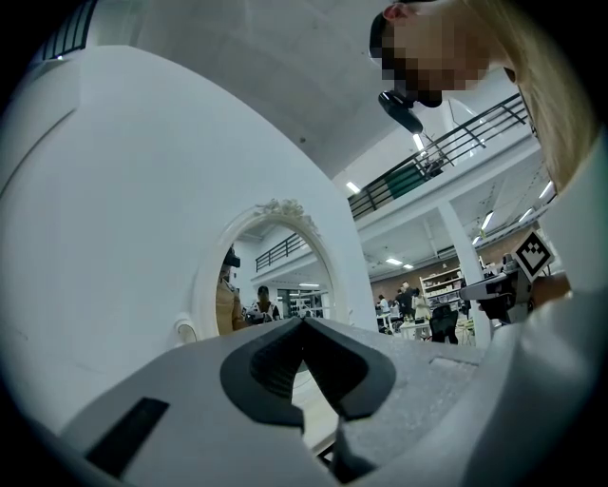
Tell me the distance from the camera to pixel (291,191). I need it in cm. Format: JSON
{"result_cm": 63.8}
Distance from camera: which is greater, pixel (218,147) or pixel (283,160)? Format: JSON
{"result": "pixel (283,160)"}
Depth estimate for pixel (203,326), please. I need it in cm. Format: JSON
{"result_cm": 24.5}
